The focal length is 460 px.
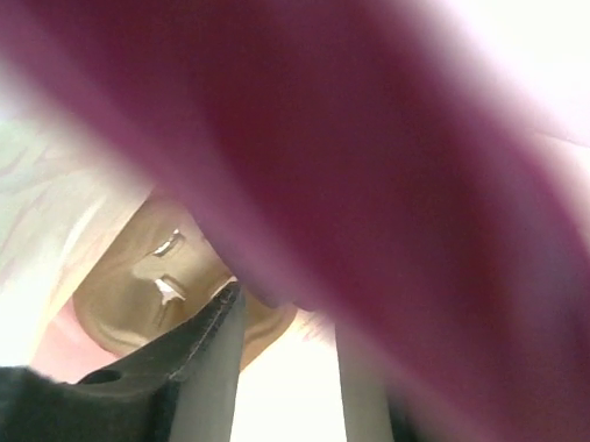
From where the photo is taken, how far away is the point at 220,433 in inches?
3.98

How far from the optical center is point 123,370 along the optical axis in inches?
2.95

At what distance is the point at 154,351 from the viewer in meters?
0.085

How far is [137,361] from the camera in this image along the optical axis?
0.081m

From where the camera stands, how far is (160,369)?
74 mm

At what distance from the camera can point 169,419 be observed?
60 mm

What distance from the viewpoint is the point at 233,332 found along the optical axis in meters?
0.119
